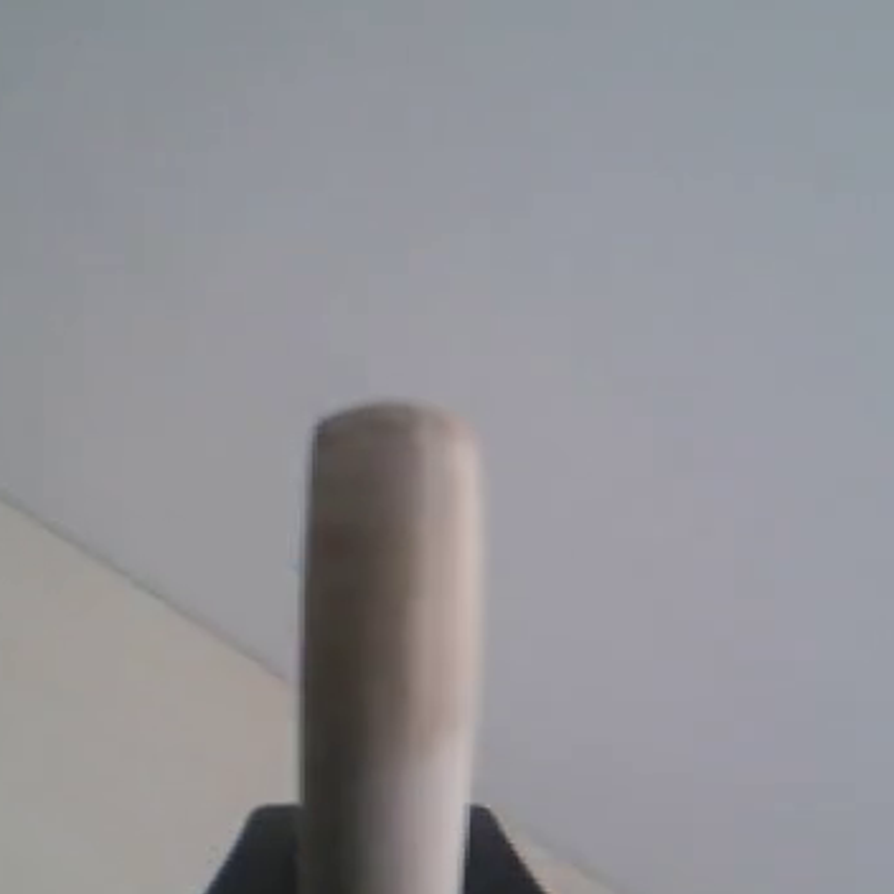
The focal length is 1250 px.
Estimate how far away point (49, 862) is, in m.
0.46
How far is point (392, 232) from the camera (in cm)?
49.5
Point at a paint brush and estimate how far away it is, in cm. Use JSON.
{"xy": [392, 628], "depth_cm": 7.4}
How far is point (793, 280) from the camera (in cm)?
47.3
